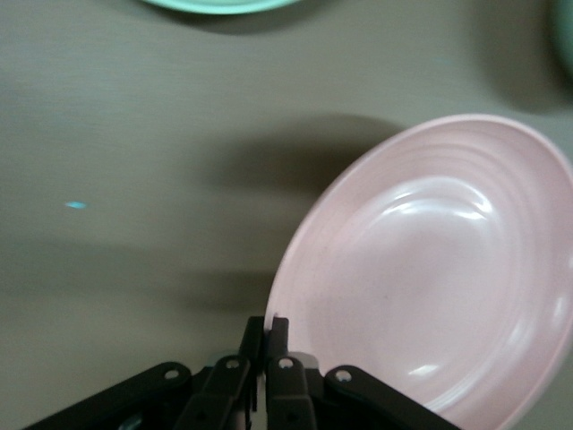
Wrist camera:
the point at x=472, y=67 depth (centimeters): 21.0
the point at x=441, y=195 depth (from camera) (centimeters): 16.4
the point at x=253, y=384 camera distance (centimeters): 13.1
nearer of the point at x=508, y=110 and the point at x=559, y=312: point at x=559, y=312
